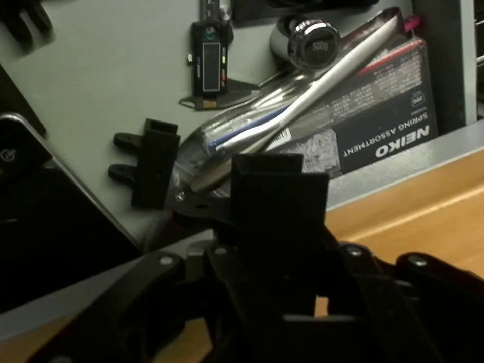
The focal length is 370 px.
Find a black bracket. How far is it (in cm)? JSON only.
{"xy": [146, 177], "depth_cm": 34.3}
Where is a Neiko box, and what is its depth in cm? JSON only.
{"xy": [372, 119], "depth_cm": 33.7}
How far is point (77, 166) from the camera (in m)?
0.36
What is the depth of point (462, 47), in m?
0.29
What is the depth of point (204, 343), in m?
0.27
